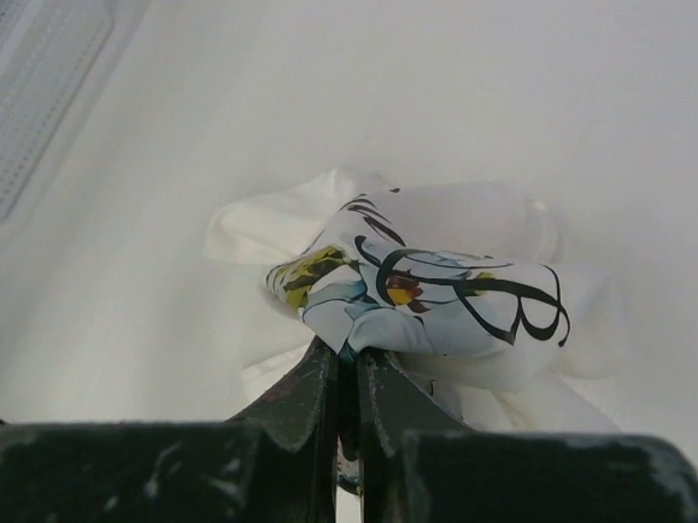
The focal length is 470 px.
If you measured straight from point x=479, y=99 to point x=11, y=421 with a ruler, what would you get?
About 547 mm
Estimate the camera's range to point x=418, y=110.
About 445 mm
what depth is point x=42, y=42 at
About 486 mm
Give the depth of point x=657, y=76 relative to the camera.
About 396 mm
